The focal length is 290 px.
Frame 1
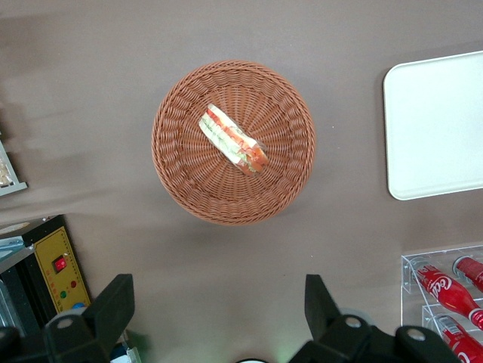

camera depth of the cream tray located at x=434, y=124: 574 millimetres
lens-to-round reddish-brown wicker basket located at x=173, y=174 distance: 555 millimetres
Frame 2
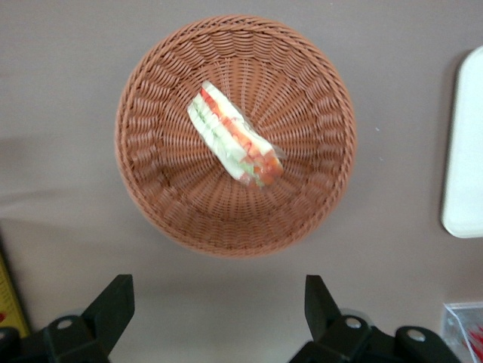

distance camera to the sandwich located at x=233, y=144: 295 millimetres
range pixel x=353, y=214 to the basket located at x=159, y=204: 284 millimetres
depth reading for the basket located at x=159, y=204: 392 millimetres
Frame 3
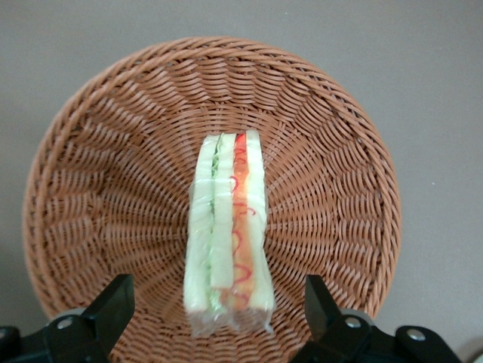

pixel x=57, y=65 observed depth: 261 millimetres
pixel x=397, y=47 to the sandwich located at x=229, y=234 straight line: 240 millimetres
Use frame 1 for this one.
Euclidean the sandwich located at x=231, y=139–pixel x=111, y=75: 277 millimetres
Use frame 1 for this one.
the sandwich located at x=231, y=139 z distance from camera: 470 millimetres
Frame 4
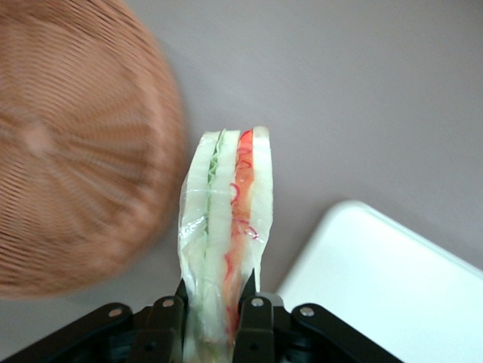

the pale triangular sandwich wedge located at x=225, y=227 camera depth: 144 millimetres
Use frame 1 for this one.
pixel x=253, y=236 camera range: 623 millimetres
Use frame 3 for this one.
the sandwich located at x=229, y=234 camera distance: 172 millimetres
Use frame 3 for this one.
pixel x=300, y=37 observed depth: 266 millimetres
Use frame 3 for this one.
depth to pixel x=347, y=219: 266 millimetres
